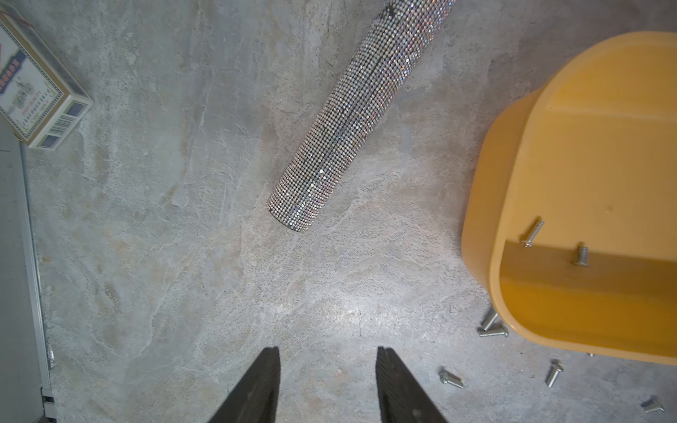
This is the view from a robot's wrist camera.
<question>How far are the pincers' tips from the glittery tube? (in millimetres)</question>
<answer>approx. 129 mm</answer>
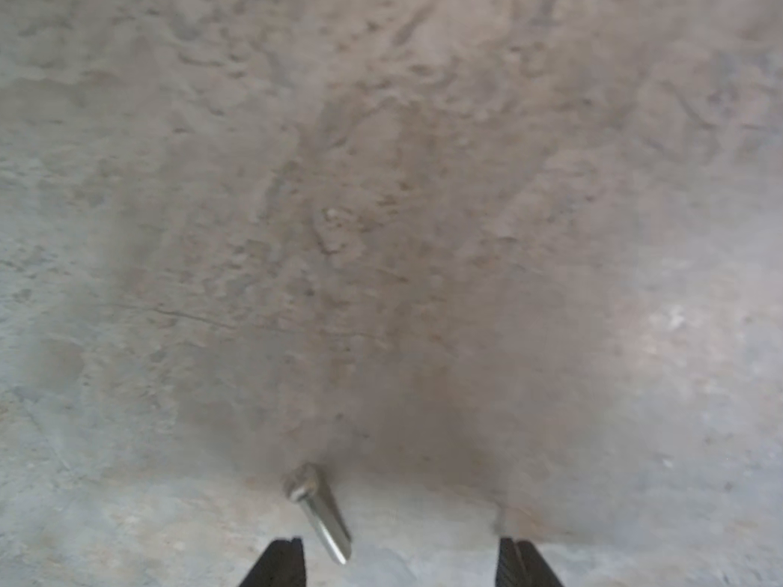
<question>How far are the pincers' tips from the lone screw? (in millimetres)</question>
<answer>approx. 21 mm</answer>
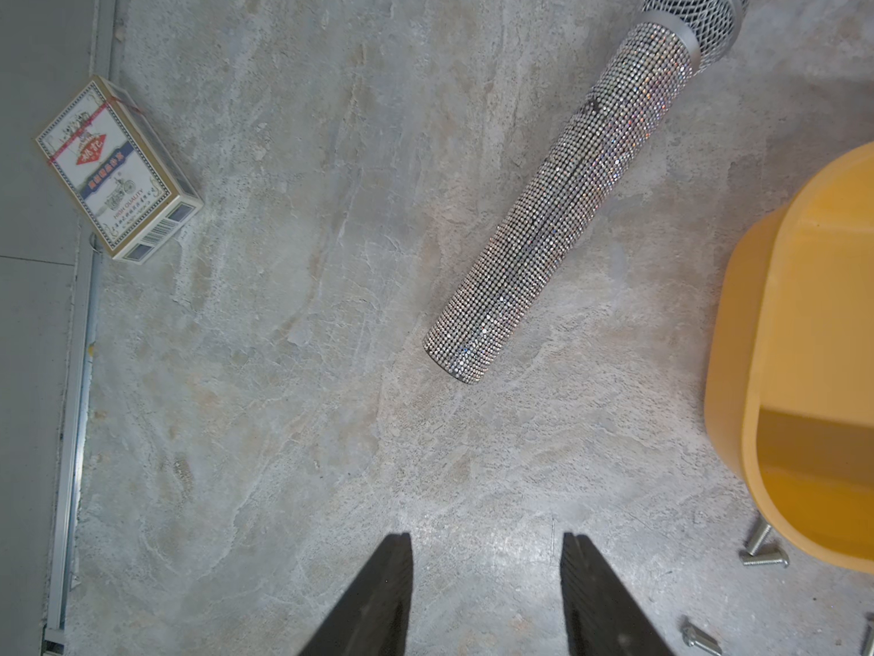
<question>How far are the pincers' tips from the storage box at (845, 167)? (in millimetres)</question>
<answer>approx. 185 mm</answer>
